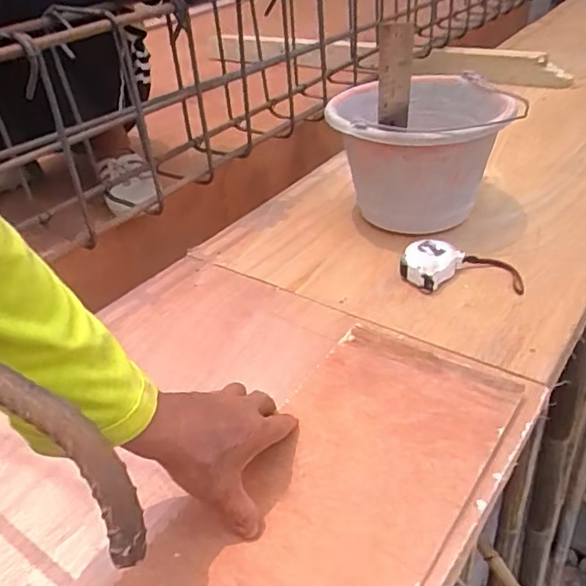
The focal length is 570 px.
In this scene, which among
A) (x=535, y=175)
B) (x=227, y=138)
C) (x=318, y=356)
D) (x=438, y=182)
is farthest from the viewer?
(x=227, y=138)

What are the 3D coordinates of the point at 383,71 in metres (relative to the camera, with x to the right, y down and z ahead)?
(0.108, -0.262, 0.680)

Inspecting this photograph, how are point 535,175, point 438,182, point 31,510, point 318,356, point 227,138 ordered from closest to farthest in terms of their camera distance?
point 31,510 < point 318,356 < point 438,182 < point 535,175 < point 227,138

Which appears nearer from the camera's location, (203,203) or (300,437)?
(300,437)

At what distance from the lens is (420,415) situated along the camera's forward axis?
53.2 cm

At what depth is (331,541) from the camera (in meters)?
0.441

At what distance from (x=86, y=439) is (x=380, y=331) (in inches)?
19.55

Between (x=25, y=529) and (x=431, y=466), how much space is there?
1.141ft

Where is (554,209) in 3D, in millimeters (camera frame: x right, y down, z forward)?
(399, -128, 875)

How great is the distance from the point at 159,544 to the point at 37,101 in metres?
0.517

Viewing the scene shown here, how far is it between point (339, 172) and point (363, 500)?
681mm

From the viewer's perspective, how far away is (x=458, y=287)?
0.717m

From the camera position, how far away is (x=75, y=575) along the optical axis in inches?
17.69

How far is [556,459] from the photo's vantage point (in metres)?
2.404

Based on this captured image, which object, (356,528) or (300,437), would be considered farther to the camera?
(300,437)

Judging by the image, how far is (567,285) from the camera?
0.699 m

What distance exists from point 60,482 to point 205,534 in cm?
15.6

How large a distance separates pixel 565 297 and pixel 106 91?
0.652m

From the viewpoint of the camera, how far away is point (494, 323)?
65.6cm

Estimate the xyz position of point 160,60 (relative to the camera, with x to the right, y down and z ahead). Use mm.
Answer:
(-246, -434, 1071)

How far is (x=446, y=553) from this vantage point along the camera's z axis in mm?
431

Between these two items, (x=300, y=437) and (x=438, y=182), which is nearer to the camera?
(x=300, y=437)

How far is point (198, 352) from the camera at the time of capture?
0.666 metres
